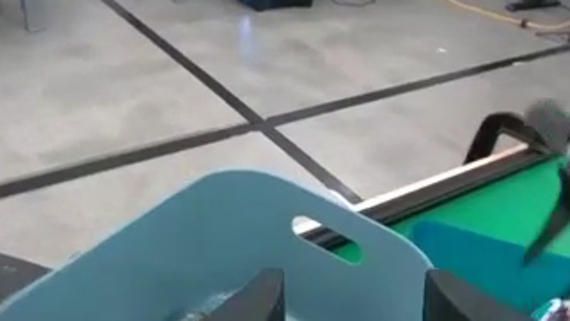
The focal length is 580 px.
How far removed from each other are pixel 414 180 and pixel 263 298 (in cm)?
208.3

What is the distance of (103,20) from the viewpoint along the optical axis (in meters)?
2.84

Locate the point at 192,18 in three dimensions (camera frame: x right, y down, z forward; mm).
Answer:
(-472, -726, 3020)

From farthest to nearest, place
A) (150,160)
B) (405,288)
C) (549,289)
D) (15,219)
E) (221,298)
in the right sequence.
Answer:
(150,160) → (15,219) → (549,289) → (221,298) → (405,288)

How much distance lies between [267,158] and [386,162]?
45.8 cm

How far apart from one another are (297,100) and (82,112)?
864mm

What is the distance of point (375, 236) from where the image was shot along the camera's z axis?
0.39m

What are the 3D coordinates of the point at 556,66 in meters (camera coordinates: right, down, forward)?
(1.584, -0.547, 3.330)

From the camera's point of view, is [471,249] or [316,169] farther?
[316,169]

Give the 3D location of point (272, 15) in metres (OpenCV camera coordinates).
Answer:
(-0.067, -0.805, 3.255)

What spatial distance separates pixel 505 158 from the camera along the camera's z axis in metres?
0.74

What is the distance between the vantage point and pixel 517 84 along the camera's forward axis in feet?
9.87

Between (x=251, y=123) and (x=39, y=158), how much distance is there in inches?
30.63

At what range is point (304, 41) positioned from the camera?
9.914 ft

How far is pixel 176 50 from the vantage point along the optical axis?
2693 mm

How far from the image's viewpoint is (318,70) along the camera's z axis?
275.9 cm

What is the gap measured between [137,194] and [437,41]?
2.18 m

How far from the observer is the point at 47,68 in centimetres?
236.2

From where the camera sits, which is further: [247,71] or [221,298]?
[247,71]

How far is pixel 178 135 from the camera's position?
2110mm

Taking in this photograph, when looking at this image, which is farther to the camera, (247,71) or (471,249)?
(247,71)

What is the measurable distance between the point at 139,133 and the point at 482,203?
1.61 metres

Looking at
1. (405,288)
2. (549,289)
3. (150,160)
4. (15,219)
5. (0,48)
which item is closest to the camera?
(405,288)
